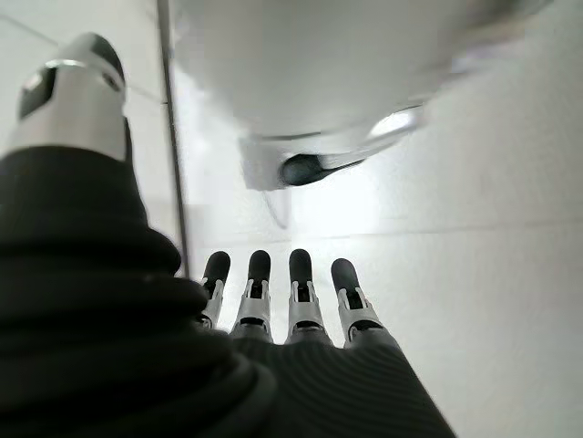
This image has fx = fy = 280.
Which lies at a shorter distance from the camera: point column 158, row 172 or point column 535, row 296?
point column 158, row 172
How far away does point column 521, row 257 sit from the point where this was shot? Report lengths in inches.
22.5 inches
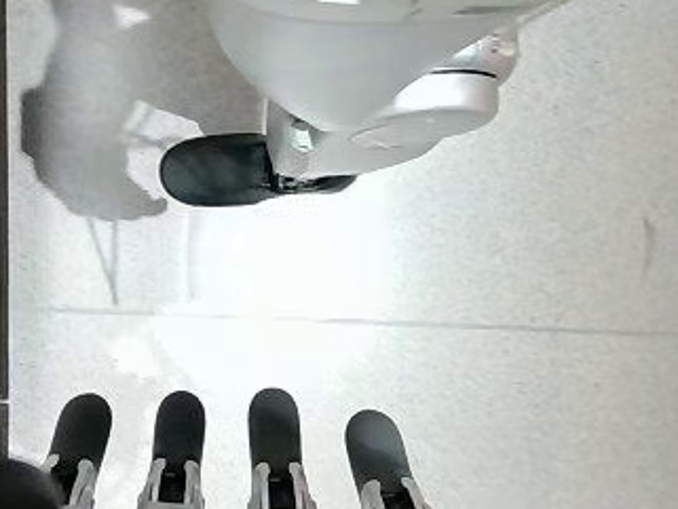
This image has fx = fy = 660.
Which lies at a shorter distance from the camera: point column 136, row 30 or point column 615, row 115?
point column 136, row 30
How far away does point column 163, row 161 sit from the point where this was shot? Report lengths in inches.
23.6 inches
